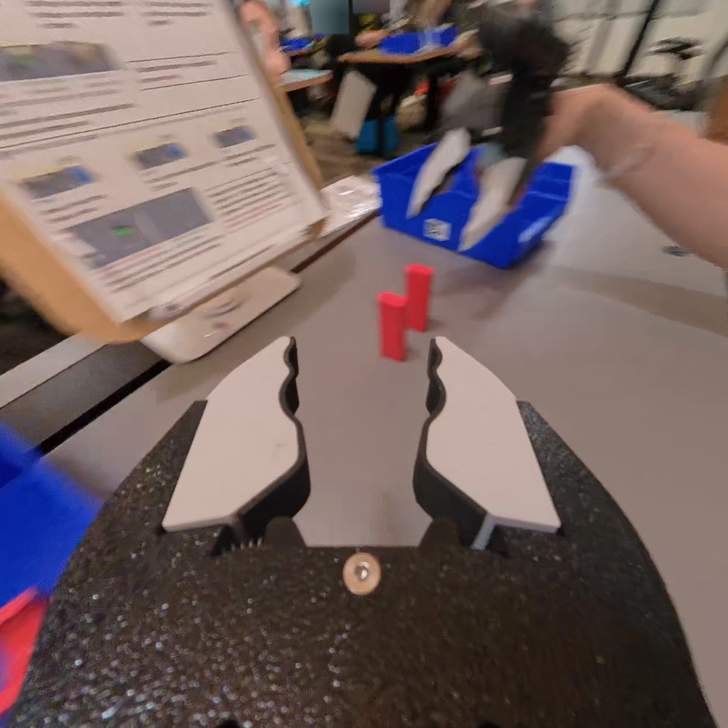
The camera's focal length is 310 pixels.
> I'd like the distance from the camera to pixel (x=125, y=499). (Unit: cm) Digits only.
6.4
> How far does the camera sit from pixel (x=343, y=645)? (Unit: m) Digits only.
0.042
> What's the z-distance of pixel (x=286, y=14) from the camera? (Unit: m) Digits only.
2.941
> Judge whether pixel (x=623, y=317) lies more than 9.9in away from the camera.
yes
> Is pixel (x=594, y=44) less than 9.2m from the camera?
yes
